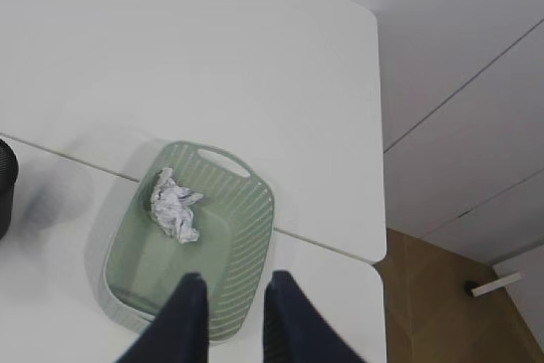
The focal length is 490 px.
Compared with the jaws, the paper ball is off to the left.
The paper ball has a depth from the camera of 558 millimetres.
